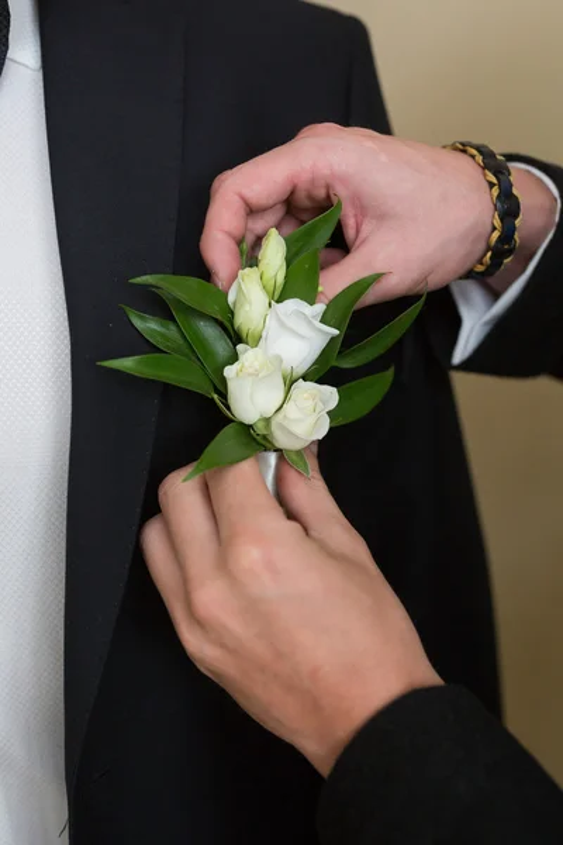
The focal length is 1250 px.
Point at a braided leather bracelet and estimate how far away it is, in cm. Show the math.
Pixel: (501, 209)
Endpoints: (484, 144), (501, 268)
Apparent size = √((501 - 484)² + (268 - 144)²) = 125 px
Physical size ≈ 6.3 cm
Depth = focal length · physical size / apparent size = 1250 · 6.3 / 125 = 63.0 cm
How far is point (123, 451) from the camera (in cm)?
55.1
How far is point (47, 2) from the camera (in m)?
0.58
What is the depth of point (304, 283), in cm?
53.0
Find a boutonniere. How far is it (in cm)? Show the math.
Pixel: (266, 348)
Endpoints: (100, 362), (407, 328)
Apparent size = √((407 - 100)² + (362 - 328)²) = 309 px
Physical size ≈ 12.9 cm
Depth = focal length · physical size / apparent size = 1250 · 12.9 / 309 = 52.2 cm
